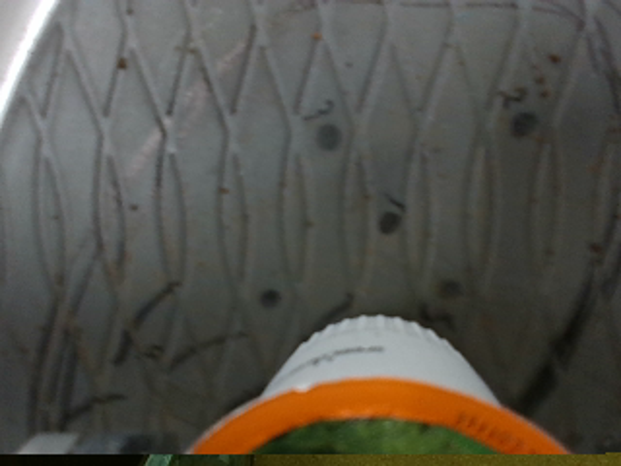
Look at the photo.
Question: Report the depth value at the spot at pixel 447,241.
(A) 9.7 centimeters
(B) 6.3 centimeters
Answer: (A)

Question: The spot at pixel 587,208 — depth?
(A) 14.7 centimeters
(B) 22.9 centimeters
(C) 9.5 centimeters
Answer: (C)

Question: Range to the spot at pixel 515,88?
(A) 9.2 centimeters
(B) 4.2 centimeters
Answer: (A)

